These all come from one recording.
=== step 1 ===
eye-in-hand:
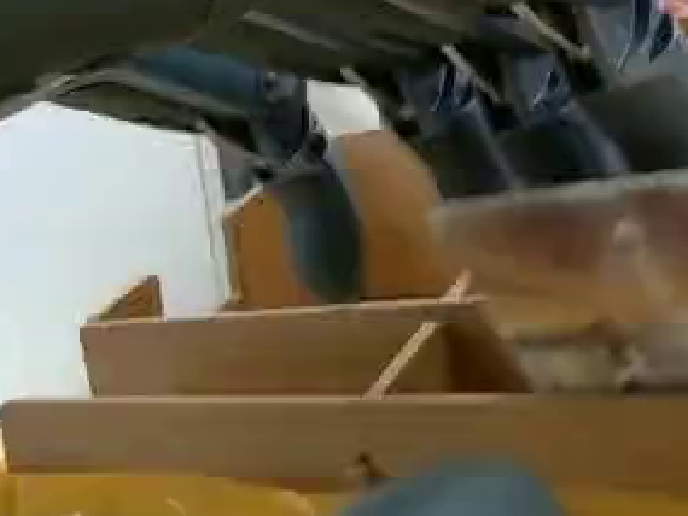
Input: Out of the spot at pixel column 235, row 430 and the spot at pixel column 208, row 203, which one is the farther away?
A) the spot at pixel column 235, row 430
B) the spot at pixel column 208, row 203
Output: B) the spot at pixel column 208, row 203
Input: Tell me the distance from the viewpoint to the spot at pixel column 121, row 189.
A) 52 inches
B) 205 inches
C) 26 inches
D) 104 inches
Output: C) 26 inches
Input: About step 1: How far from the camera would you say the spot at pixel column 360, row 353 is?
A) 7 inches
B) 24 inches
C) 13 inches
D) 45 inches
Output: A) 7 inches
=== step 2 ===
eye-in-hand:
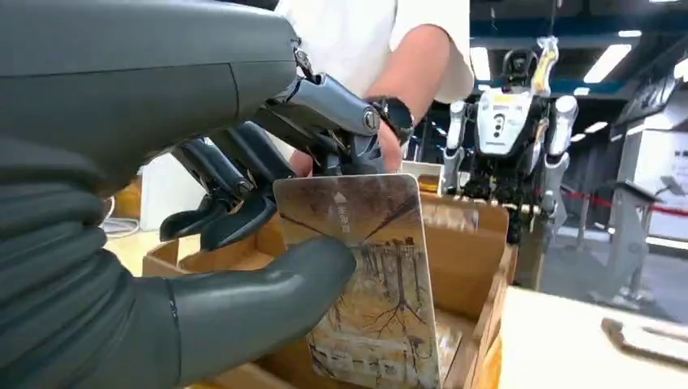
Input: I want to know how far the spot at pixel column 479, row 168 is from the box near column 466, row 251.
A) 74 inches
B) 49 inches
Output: A) 74 inches
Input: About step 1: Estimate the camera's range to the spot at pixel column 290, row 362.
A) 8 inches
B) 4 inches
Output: A) 8 inches
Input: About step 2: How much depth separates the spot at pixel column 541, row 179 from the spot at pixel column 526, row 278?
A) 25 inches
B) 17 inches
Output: B) 17 inches
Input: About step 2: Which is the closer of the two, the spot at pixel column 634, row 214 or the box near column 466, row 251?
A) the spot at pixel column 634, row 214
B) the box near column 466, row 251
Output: B) the box near column 466, row 251
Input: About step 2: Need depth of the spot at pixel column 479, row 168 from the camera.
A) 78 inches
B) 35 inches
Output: A) 78 inches
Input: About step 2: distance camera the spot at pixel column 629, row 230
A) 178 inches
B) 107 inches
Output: B) 107 inches
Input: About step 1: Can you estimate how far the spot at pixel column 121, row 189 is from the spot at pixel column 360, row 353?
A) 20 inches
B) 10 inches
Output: A) 20 inches
